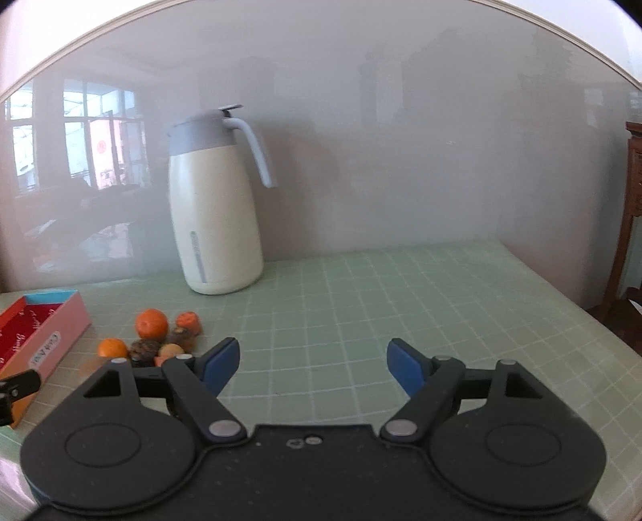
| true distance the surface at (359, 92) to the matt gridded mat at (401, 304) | 35cm |
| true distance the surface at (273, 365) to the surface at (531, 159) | 63cm |
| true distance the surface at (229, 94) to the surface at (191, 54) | 11cm |
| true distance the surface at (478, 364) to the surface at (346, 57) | 49cm |
